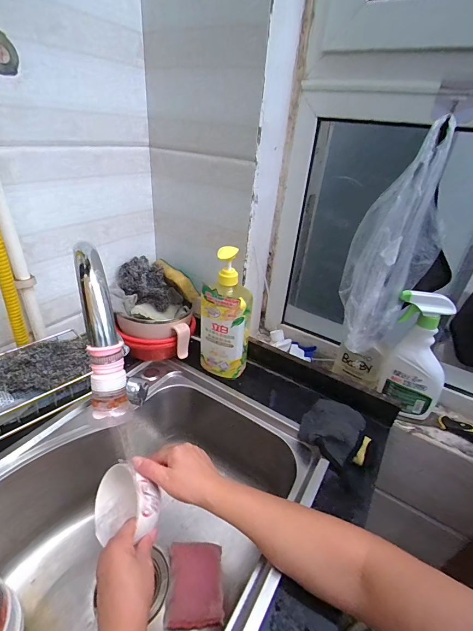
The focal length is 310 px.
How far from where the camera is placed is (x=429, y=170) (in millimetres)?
454

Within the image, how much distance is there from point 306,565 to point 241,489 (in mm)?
107

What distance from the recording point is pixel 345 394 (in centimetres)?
60.0

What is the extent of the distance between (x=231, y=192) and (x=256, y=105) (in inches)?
5.47

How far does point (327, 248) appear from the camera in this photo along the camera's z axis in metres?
1.300

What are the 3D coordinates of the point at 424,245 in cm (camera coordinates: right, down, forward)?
(30.4, -11.4, 50.2)

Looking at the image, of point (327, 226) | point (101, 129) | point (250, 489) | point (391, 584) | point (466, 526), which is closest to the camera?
point (391, 584)

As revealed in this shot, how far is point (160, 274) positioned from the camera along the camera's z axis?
674 millimetres

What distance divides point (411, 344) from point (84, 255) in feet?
1.744

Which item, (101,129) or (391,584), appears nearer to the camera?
(391,584)

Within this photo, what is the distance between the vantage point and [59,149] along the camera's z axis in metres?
0.499

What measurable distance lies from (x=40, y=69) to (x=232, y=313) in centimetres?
45.3

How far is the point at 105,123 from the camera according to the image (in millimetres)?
546

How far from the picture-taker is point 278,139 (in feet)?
1.839

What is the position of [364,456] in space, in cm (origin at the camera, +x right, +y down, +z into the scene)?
(20.4, 22.4, 49.4)

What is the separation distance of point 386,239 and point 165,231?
468 millimetres

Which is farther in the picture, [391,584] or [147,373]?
[147,373]

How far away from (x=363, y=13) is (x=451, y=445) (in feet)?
2.331

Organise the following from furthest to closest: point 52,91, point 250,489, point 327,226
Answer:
1. point 327,226
2. point 52,91
3. point 250,489

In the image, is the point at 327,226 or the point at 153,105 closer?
the point at 153,105

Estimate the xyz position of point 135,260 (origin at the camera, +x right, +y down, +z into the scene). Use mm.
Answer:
(-214, -118, 658)

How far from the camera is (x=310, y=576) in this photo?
0.340 m

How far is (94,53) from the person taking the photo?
0.490 metres
